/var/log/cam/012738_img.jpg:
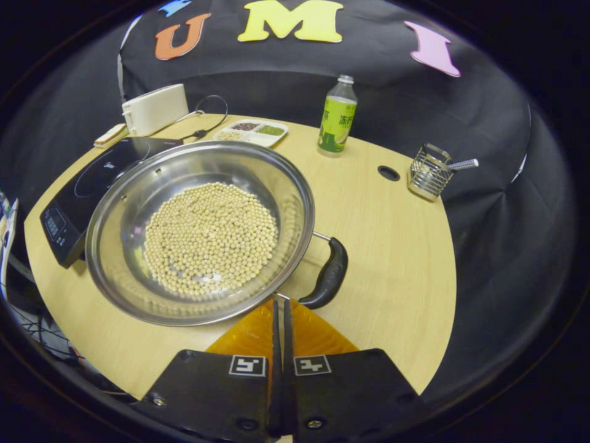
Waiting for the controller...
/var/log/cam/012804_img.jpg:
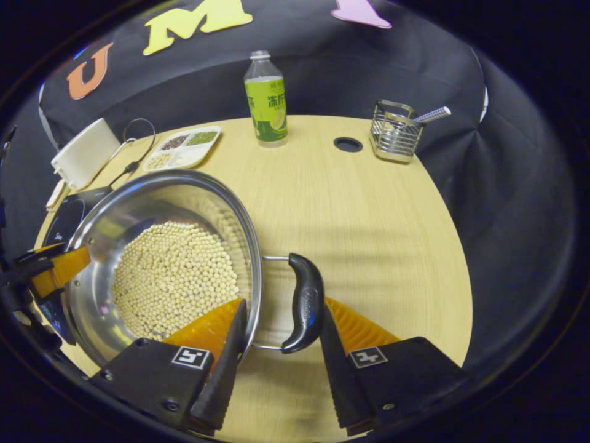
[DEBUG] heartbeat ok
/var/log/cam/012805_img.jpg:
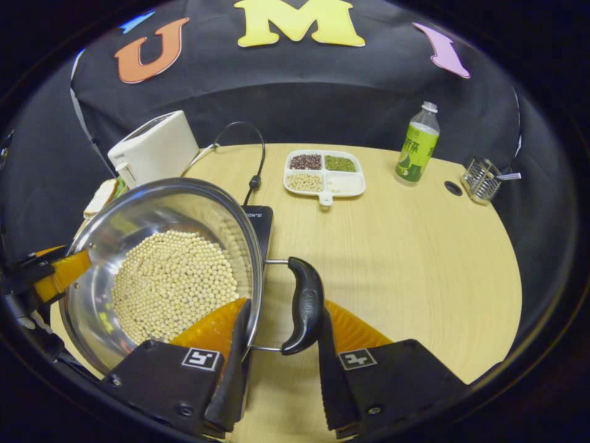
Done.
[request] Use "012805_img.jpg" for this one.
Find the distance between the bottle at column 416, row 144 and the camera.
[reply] Depth: 298 mm.
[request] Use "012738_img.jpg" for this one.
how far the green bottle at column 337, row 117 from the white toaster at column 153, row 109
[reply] I get 538 mm.
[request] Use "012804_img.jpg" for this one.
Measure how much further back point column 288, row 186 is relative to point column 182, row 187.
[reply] I'd say 95 mm.
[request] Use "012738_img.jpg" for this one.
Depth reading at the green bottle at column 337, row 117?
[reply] Somewhere near 331 mm.
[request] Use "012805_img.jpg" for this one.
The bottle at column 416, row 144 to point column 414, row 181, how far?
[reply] Just about 99 mm.
